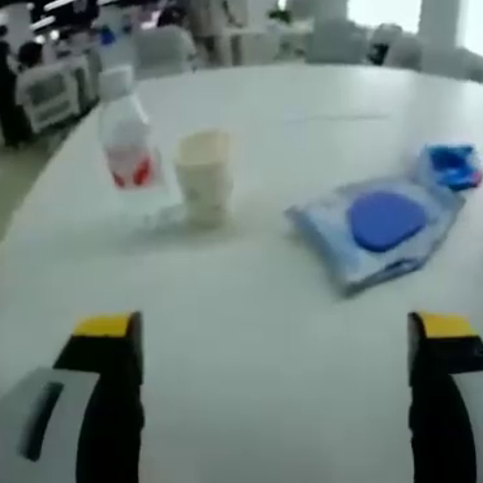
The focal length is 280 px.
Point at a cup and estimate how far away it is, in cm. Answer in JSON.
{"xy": [205, 173], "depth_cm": 25.5}
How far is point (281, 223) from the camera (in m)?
0.300
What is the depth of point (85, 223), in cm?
29.3
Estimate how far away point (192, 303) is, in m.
0.219
